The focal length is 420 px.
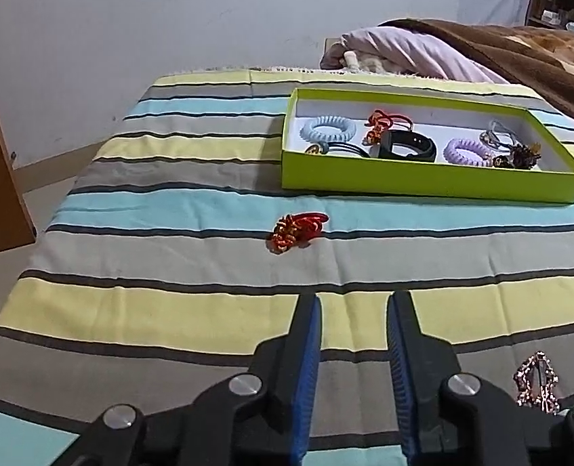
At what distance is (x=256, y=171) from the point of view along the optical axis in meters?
0.357

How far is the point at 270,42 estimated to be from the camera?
1.405 m

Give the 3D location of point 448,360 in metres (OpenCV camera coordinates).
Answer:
(0.036, 0.030, 0.086)

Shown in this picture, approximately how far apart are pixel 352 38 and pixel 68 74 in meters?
0.904

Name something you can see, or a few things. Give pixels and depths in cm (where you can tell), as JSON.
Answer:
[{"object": "red knotted ornament", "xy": [297, 231], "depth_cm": 28.2}, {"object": "shallow green tray", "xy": [429, 187], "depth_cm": 32.2}, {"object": "small pinkish-gold beaded chain", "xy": [538, 378]}]

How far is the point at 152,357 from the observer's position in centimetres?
21.3

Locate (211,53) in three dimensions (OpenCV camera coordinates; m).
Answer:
(-0.275, -0.608, 1.325)

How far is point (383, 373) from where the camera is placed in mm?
207

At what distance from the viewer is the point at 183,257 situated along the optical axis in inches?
10.82

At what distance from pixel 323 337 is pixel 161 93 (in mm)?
403

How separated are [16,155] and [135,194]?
118.7 cm

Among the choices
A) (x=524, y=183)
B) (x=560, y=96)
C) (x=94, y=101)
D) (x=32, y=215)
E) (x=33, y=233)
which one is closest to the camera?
(x=524, y=183)

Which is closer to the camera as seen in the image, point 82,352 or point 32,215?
point 82,352

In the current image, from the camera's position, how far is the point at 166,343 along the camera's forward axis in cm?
22.1

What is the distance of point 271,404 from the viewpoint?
0.077m

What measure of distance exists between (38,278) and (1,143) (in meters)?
0.826

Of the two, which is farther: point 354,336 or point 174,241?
point 174,241

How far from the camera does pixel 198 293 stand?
25.1cm
